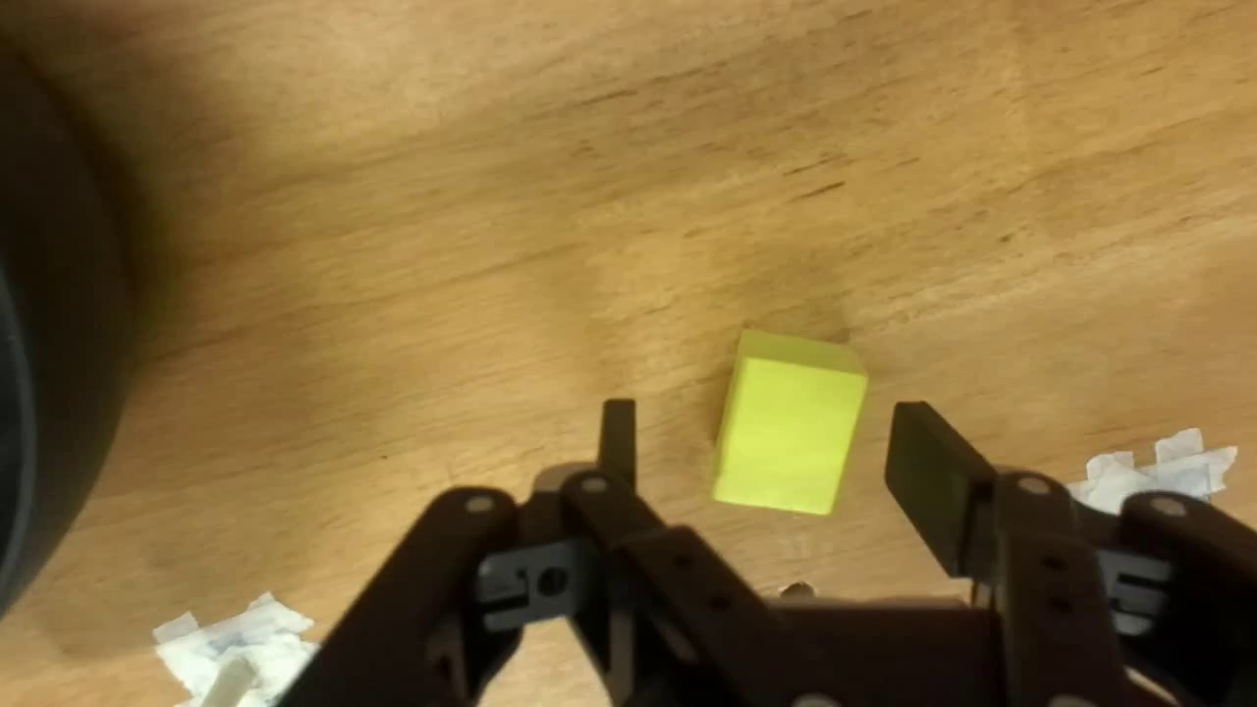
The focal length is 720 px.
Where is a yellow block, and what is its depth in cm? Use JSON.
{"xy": [791, 427], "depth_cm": 15.8}
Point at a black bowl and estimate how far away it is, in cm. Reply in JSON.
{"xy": [58, 295], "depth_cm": 11.7}
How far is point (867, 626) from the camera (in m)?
0.092
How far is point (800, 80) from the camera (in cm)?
16.5
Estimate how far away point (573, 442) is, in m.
0.188
